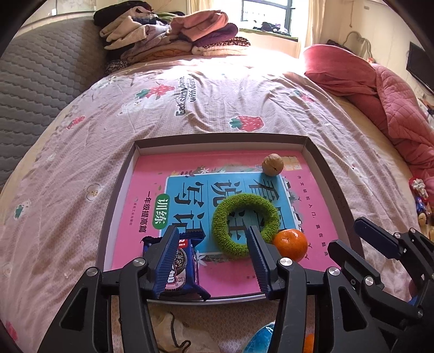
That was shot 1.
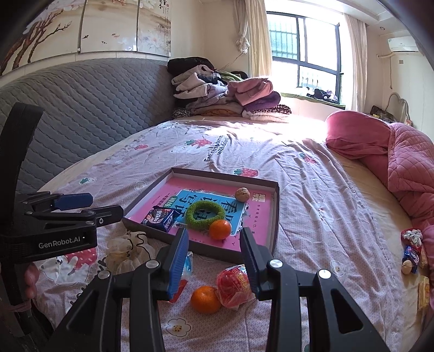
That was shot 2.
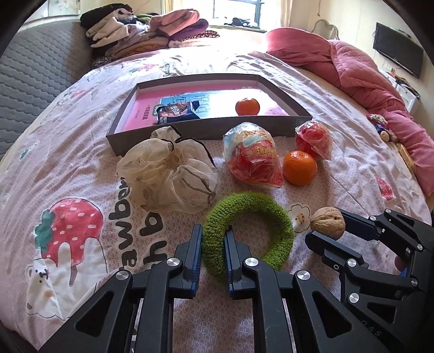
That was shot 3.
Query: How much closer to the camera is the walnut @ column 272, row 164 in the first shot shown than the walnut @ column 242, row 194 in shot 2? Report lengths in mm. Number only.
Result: 144
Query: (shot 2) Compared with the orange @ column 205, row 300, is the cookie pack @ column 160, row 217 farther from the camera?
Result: yes
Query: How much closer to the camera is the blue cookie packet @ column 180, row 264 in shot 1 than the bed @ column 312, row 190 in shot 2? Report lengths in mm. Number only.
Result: 267
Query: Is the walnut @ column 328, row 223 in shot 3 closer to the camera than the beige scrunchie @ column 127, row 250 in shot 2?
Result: yes
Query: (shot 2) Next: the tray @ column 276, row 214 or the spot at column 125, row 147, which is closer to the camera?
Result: tray @ column 276, row 214
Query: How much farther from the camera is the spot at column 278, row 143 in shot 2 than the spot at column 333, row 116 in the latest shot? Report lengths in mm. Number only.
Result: 381
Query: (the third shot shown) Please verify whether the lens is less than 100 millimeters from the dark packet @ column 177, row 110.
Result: no
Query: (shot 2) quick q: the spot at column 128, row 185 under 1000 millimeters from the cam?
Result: yes
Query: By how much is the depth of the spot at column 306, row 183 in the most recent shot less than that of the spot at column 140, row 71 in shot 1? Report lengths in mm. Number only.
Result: 398
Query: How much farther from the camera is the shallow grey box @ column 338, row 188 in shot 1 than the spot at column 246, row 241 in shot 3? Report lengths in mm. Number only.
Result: 55
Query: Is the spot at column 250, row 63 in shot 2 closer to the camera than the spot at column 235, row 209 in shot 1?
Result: no
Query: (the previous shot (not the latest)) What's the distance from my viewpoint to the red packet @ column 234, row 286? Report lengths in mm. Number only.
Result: 171
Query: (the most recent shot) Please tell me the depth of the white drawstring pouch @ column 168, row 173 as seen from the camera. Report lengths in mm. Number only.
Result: 136
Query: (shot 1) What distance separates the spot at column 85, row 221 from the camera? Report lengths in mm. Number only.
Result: 184
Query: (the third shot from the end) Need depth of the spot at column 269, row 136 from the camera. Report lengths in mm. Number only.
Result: 258
